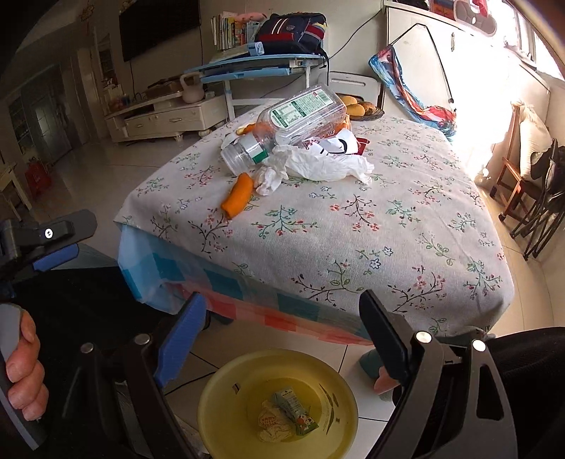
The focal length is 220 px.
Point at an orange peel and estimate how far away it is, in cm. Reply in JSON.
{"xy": [238, 196], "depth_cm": 22.2}
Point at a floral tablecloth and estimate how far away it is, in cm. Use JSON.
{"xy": [388, 212], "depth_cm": 22.1}
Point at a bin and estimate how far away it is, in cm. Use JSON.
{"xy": [212, 395], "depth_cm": 24.4}
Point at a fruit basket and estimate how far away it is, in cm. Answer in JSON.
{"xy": [360, 109], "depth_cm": 40.6}
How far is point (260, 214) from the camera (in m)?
0.226
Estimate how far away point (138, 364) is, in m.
0.051
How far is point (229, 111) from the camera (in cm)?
136.4
